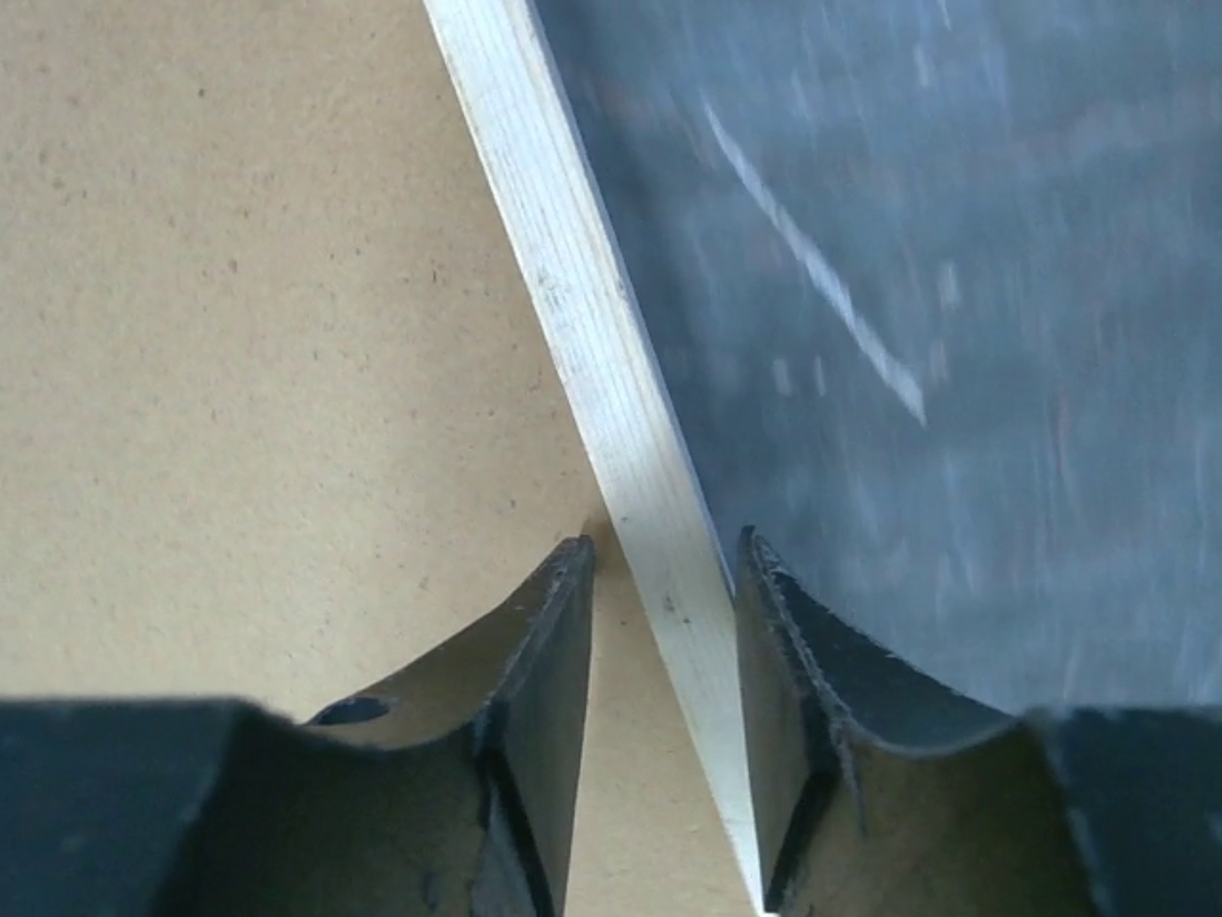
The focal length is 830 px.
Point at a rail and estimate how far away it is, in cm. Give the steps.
Location: (569, 287)
Endpoints: (588, 455), (674, 424)
Span in the image = √((674 − 588)² + (455 − 424)²) = 91 px
Actual span ≈ 1.7 cm
Depth = focal length × actual span ÷ span in the image = 830 × 1.7 ÷ 91 = 15.5 cm
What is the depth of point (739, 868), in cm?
17.6
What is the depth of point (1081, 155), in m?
0.149
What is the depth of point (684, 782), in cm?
17.3
